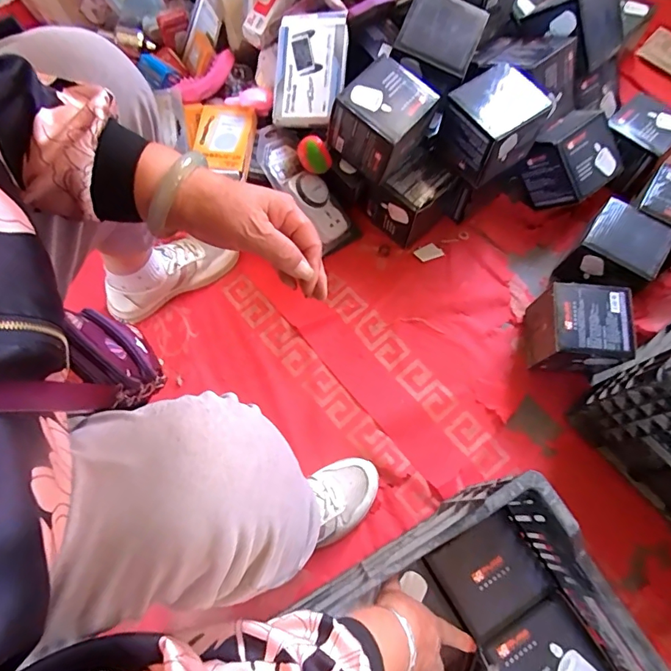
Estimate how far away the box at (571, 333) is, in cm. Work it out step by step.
Endpoints: (522, 331), (634, 331)
Real size ≈ 17.5 cm
Size in the image = 634 − 522 = 112 px
Focal length ≈ 460 px
Distance = focal length × real size / size in the image = 460 × 17.5 / 112 = 71.9 cm
